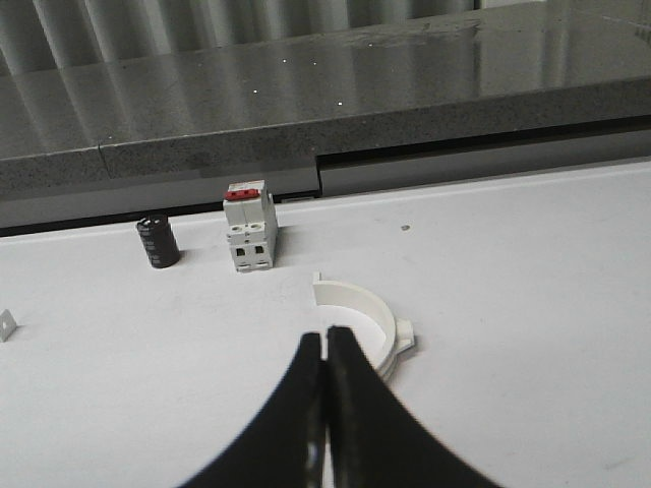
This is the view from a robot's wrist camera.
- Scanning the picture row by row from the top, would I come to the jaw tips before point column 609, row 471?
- Yes.
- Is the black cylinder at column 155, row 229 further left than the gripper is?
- Yes
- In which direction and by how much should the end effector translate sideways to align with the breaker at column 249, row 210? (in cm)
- Just about 7.2 cm left.
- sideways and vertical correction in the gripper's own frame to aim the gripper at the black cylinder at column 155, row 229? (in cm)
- It's 16.4 cm left and 9.4 cm down.
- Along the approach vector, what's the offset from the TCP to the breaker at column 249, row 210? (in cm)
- It's 33.6 cm.
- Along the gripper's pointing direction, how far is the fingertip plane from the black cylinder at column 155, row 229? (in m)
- Roughly 0.349 m.
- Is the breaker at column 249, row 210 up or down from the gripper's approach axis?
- The gripper should go down.
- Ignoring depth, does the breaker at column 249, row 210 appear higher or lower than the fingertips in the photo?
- The breaker at column 249, row 210 is higher in the photo.
